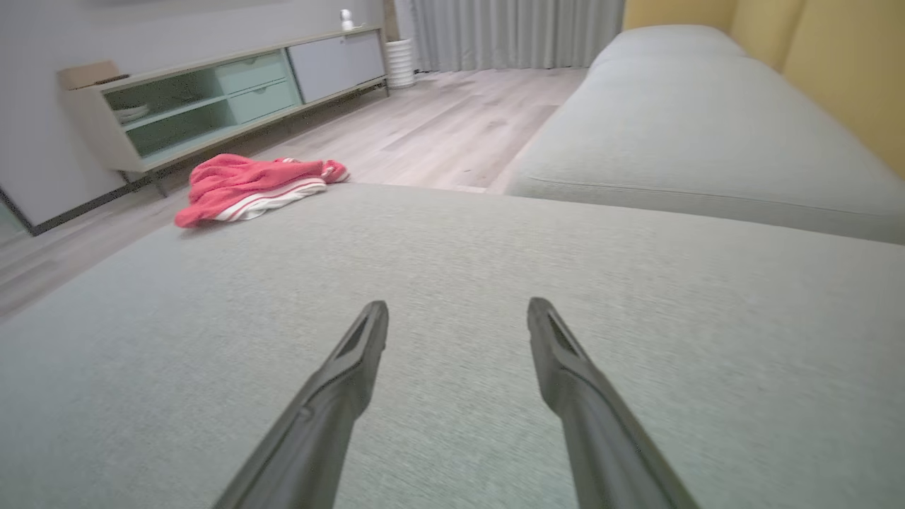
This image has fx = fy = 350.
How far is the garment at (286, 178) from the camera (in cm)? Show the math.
Real size: about 21.9 cm
Edge pixels: (190, 193), (346, 170)
Size in pixels = sqrt((346 - 190)^2 + (193 - 170)^2) = 158 px
Depth = focal length * real size / size in pixels = 350 * 21.9 / 158 = 48.5 cm
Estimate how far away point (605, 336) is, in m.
0.225
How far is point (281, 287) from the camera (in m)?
0.314
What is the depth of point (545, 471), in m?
0.171
